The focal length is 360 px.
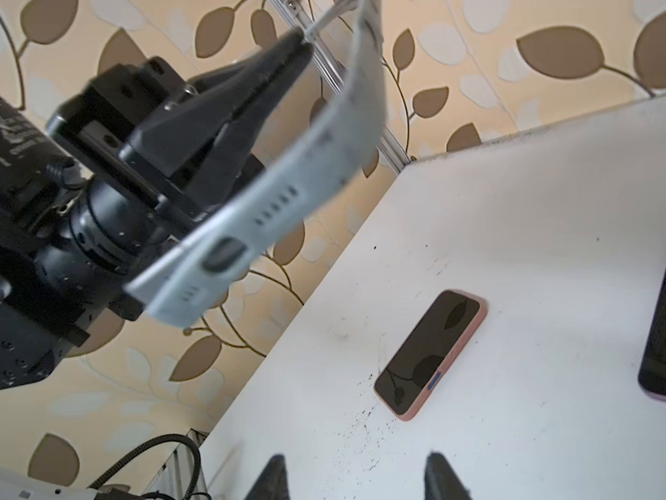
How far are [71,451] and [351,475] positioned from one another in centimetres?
56.2

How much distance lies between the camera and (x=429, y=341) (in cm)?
40.7

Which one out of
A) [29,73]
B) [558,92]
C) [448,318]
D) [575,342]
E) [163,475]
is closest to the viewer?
[575,342]

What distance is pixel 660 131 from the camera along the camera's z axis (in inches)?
14.97

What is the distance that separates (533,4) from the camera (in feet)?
1.554

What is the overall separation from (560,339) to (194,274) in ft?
1.095

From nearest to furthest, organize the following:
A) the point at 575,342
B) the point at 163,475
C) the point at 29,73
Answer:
1. the point at 575,342
2. the point at 29,73
3. the point at 163,475

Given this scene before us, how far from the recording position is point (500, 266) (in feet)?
1.369

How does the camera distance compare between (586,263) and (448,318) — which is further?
(448,318)

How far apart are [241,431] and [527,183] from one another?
0.565 m

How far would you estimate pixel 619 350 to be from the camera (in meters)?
0.266

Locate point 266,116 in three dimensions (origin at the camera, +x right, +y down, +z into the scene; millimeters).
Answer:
(-28, -54, 163)

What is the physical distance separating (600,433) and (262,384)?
0.526m

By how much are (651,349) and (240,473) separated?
0.515m

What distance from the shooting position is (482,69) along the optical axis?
1.939 ft

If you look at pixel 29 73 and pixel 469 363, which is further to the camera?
pixel 29 73

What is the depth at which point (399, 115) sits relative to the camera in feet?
2.646

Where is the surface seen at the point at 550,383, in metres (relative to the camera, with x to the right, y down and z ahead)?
(0.183, 0.106, 0.287)

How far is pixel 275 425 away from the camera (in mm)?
535

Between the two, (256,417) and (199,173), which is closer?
(199,173)

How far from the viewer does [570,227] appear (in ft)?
1.251

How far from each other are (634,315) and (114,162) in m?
0.369

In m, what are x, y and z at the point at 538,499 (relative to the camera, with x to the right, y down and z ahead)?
(0.146, 0.167, 0.239)
